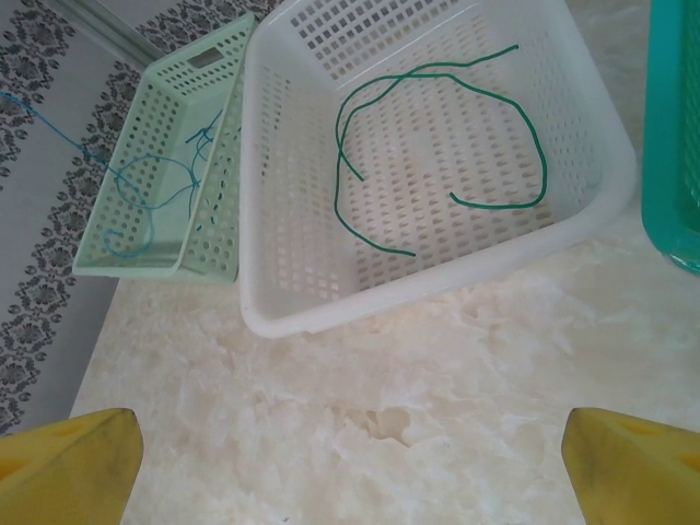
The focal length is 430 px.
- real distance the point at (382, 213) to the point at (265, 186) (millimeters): 110
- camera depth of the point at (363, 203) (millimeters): 418
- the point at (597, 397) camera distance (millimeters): 266
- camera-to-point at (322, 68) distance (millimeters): 477
